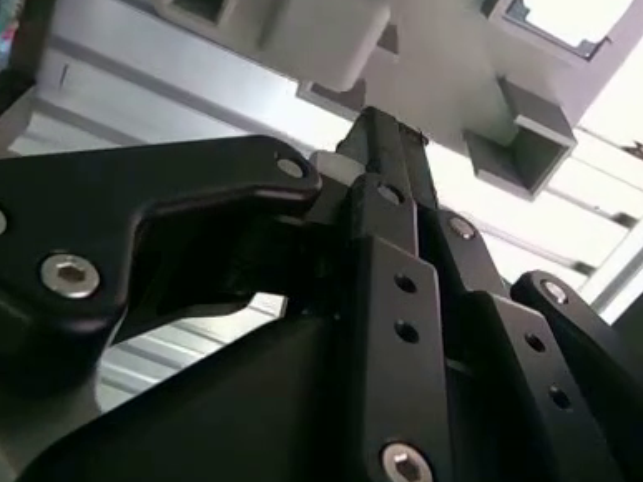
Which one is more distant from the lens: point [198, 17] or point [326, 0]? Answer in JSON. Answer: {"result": "point [198, 17]"}
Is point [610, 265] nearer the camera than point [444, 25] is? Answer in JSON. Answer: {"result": false}
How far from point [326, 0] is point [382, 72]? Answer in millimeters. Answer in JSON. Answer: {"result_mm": 160}
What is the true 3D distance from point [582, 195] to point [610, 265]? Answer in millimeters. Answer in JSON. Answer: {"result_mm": 55}
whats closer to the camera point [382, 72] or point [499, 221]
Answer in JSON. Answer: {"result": "point [382, 72]"}
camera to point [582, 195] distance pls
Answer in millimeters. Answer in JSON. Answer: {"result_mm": 363}
